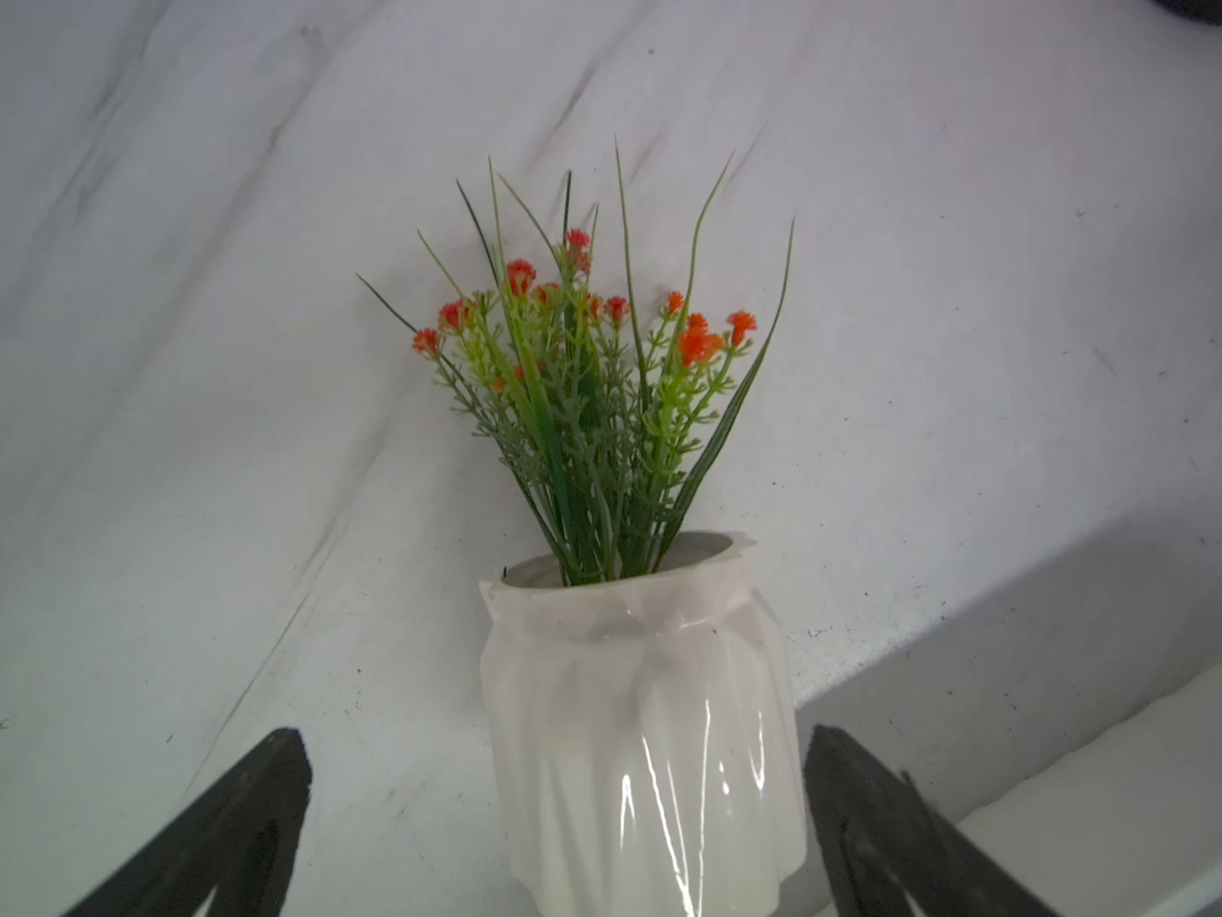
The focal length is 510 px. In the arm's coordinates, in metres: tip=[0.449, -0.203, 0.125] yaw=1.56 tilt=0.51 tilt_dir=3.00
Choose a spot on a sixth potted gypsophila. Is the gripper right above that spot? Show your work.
Sixth potted gypsophila: at (640, 708)
Spot straight below the gripper: (526, 609)
Offset right in the image ≈ 0.024 m
Offset up in the image ≈ -0.004 m
Image right, in the arm's axes = (cos(yaw), sin(yaw)) = (cos(1.56), sin(1.56)) = (0.011, 1.000)
Image up, in the arm's axes = (-sin(yaw), cos(yaw)) = (-1.000, 0.011)
Move = offset right × image right + offset up × image up = 0.024 × (0.011, 1.000) + (-0.004) × (-1.000, 0.011) = (0.004, 0.024) m
New position = tip + move = (0.449, -0.203) + (0.004, 0.024) = (0.453, -0.179) m
Length of the move = √(0.004² + 0.024²) = 0.024 m
Lined up (within 0.02 m)? 0.024 ≥ 0.02, so no
